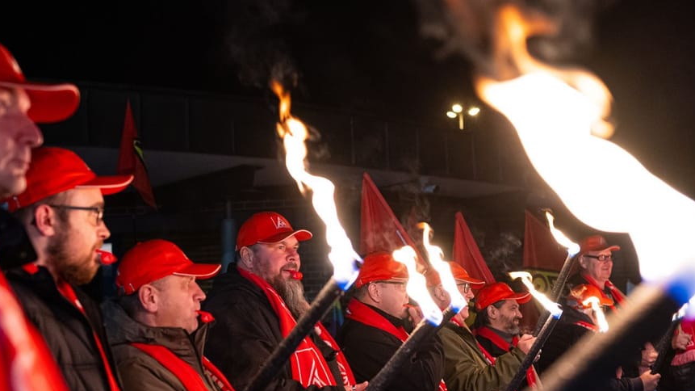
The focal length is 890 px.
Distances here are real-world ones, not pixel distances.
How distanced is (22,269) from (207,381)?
51.7 inches

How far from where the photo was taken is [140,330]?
4.01 meters

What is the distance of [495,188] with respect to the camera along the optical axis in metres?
22.7

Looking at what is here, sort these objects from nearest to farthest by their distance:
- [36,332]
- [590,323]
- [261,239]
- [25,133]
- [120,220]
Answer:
[25,133] < [36,332] < [261,239] < [590,323] < [120,220]

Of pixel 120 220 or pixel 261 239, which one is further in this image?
pixel 120 220

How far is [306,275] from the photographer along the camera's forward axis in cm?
1953

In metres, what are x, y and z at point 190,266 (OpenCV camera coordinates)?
(-0.77, 0.35, 4.39)

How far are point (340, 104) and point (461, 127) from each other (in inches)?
130

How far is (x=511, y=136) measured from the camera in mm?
22395

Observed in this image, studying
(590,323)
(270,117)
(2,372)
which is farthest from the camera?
(270,117)

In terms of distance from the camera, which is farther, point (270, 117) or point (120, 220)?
point (120, 220)

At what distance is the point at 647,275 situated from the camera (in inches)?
54.1

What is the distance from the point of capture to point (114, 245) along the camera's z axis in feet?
68.4

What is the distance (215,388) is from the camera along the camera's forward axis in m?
4.14

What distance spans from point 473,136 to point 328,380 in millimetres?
16517

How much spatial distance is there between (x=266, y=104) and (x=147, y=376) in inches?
565

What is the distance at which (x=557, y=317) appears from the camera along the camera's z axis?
459 cm

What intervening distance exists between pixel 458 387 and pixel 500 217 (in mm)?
17716

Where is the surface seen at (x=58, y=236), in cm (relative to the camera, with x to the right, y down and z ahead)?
(-104, 15, 320)

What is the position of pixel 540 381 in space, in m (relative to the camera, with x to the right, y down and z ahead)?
(1.49, 1.44, 6.88)

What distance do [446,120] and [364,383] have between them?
16135mm

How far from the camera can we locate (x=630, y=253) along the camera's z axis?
23.9 m

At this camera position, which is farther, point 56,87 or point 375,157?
point 375,157
